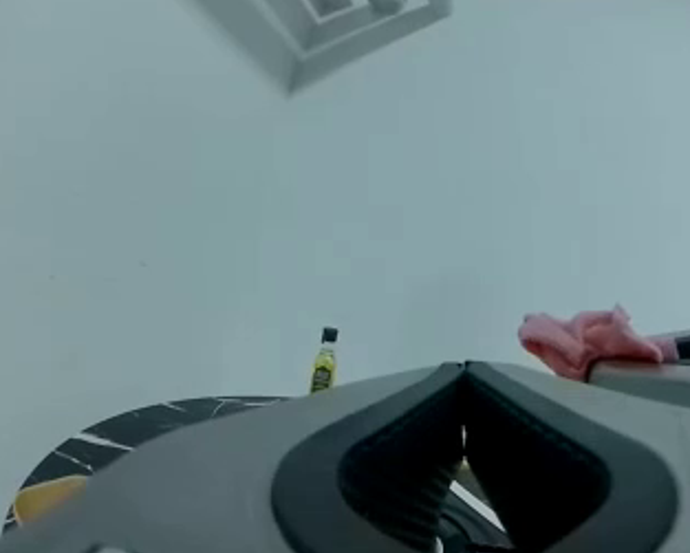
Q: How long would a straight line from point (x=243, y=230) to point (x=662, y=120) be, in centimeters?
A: ~151.8 cm
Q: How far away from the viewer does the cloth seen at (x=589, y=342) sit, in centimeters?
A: I'd estimate 14.5 cm.
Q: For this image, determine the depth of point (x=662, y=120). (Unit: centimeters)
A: It's roughly 67.7 cm from the lens.
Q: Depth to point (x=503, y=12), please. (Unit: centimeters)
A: Its depth is about 88.0 cm.
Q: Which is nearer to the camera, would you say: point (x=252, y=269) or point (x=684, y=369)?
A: Point (x=684, y=369) is in front.
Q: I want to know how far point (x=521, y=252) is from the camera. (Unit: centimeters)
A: I'd say 88.3 cm.
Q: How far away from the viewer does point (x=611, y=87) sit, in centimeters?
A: The depth is 74.2 cm.
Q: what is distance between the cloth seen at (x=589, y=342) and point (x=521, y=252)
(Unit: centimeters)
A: My estimate is 83.8 cm.
